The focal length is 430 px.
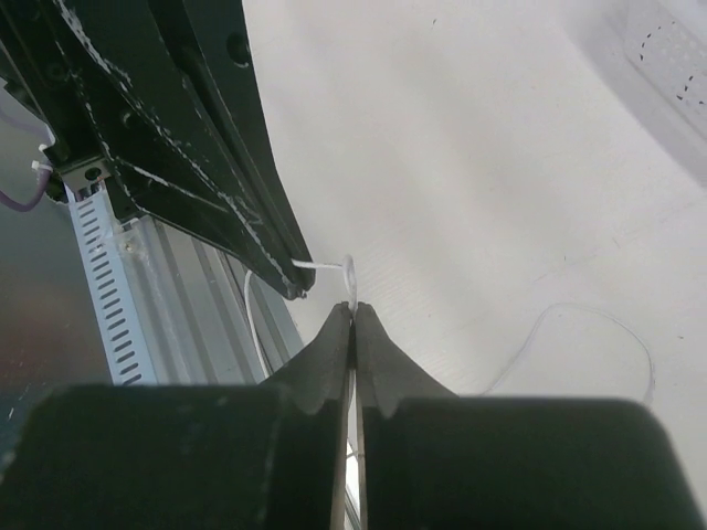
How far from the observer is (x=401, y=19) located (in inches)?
18.80

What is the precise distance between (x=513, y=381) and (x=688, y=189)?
0.224 metres

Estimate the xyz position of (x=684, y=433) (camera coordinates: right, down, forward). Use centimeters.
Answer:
(23.0, 11.4, 29.9)

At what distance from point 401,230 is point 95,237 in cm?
30.7

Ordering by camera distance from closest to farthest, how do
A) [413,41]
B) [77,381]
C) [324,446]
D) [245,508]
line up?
[245,508] < [324,446] < [77,381] < [413,41]

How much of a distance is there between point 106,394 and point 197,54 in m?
0.118

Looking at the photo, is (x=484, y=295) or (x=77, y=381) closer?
(x=484, y=295)

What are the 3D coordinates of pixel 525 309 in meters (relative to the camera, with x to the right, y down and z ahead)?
(0.136, 0.031, 0.345)

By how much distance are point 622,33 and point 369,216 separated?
31.6cm

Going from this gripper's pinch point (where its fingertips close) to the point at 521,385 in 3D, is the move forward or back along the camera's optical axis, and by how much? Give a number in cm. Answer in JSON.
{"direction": "forward", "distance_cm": 17.6}

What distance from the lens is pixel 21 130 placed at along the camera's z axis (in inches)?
19.87

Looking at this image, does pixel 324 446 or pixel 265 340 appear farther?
pixel 265 340

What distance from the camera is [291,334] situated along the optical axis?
0.368 meters

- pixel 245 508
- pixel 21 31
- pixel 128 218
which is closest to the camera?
pixel 245 508

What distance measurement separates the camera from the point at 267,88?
1.541 ft

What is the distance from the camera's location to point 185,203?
165mm

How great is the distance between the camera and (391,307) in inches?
14.23

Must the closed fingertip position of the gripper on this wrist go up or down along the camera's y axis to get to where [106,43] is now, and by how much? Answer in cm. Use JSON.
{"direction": "up", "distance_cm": 7.8}

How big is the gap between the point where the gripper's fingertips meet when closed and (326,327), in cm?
2.7

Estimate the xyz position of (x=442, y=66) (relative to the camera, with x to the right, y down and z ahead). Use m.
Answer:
(0.091, -0.212, 0.444)

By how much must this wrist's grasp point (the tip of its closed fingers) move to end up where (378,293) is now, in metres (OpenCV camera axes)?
(0.021, 0.001, 0.218)

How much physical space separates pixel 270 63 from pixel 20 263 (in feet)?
1.105

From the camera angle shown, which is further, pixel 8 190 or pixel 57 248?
pixel 8 190

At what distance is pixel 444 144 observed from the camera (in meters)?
0.410

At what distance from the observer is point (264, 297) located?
0.385m

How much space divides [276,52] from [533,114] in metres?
0.288

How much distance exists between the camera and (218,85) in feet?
0.418
